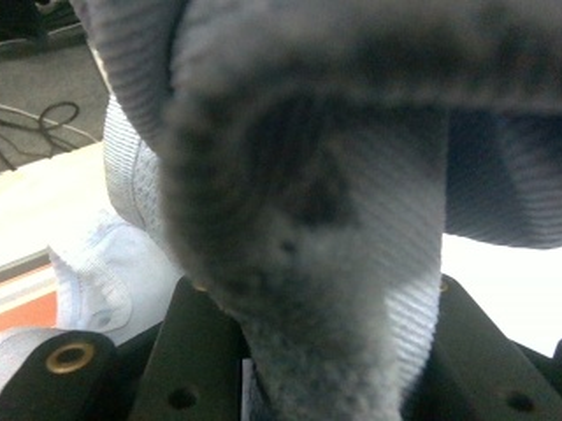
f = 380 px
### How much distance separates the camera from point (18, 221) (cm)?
35.6 centimeters

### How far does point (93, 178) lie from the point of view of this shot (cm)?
39.5 centimeters

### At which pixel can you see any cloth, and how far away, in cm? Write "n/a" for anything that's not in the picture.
(329, 218), 5.5 centimeters

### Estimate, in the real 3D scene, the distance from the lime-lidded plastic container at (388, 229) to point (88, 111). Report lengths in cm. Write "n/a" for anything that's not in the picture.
n/a

